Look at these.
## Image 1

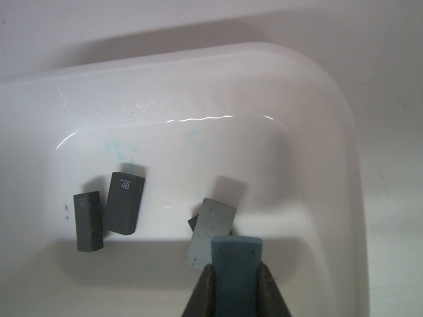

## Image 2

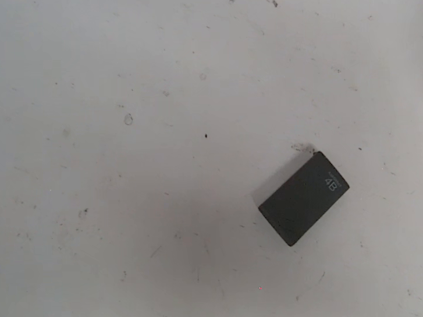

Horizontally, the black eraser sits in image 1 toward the left.
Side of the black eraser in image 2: right.
